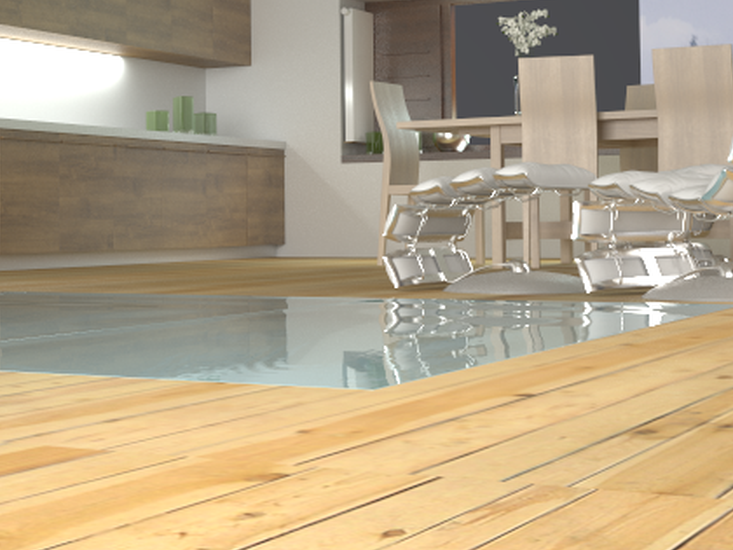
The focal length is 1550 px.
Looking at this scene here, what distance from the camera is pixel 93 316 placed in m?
4.04

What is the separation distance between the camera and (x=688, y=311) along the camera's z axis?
4.13 meters

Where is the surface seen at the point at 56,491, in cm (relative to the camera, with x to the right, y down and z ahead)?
(-29, 20, 143)

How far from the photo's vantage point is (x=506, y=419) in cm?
194

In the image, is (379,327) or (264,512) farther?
(379,327)

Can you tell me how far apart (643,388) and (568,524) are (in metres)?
1.04

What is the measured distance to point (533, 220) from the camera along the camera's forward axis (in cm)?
788

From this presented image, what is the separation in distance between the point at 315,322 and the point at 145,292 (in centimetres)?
179

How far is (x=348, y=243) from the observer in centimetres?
1054

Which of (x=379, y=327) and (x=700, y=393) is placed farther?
(x=379, y=327)

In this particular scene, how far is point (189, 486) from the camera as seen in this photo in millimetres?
1456

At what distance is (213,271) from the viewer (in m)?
7.71

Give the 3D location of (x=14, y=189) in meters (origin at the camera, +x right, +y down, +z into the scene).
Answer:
(-1.86, -0.45, 8.07)

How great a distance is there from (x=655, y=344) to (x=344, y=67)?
7.70 metres

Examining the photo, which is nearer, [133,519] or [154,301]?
[133,519]

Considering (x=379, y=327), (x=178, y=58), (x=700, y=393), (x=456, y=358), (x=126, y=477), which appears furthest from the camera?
(x=178, y=58)

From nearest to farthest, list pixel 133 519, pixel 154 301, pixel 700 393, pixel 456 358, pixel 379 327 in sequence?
pixel 133 519, pixel 700 393, pixel 456 358, pixel 379 327, pixel 154 301

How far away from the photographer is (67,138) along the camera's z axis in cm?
847

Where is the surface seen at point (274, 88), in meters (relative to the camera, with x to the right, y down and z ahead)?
(-0.64, -1.30, 10.74)

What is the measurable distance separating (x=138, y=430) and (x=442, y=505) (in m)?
0.59

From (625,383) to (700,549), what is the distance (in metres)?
1.18

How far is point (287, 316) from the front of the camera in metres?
4.00

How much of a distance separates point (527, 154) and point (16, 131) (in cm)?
270
